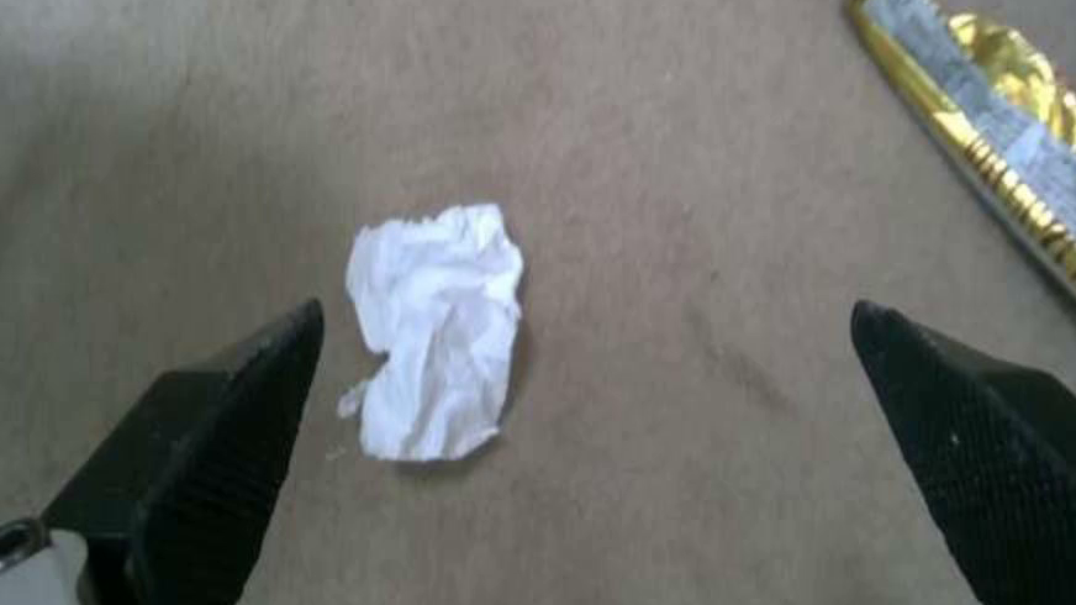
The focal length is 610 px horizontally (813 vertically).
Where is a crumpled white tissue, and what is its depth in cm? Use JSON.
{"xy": [437, 331], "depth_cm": 26.4}
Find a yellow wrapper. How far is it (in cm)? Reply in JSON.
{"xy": [1002, 135], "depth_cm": 29.9}
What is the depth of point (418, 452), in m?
0.255
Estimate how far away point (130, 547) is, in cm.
6.9
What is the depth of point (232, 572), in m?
0.089
